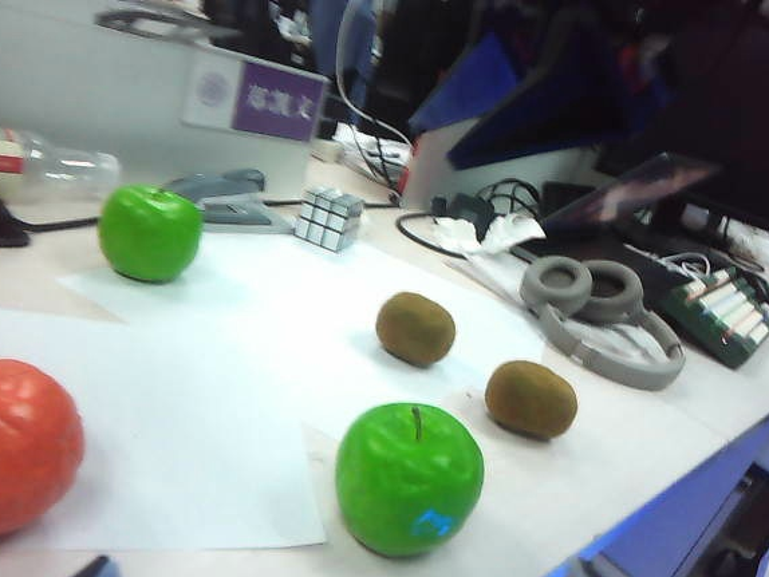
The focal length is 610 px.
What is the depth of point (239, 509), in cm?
32.6
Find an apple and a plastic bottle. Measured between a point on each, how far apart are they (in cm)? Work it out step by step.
Apple: pixel (409, 462), depth: about 29.9 cm
Plastic bottle: pixel (14, 166), depth: about 54.6 cm
Offset in the image plane: about 40.6 cm
Depth offset = 54.6 - 29.9 = 24.7 cm
Straight-line distance = sqrt(offset in the image plane^2 + depth offset^2) = sqrt(40.6^2 + 24.7^2) = 47.5 cm
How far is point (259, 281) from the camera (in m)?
0.585
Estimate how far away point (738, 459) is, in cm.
127.2
